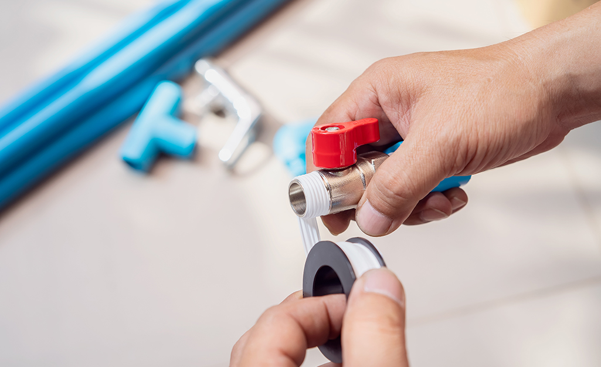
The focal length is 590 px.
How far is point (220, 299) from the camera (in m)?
0.41
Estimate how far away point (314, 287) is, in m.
0.27
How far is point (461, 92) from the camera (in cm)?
28.1
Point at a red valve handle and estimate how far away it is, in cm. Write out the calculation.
Position in the image: (342, 142)
Opposite edges: (313, 155), (377, 125)
Size in the image = sqrt((377 - 313)**2 + (155 - 125)**2) = 71 px
Physical size ~ 3.5 cm
Distance = focal length * physical size / size in the image = 590 * 3.5 / 71 = 29.1 cm
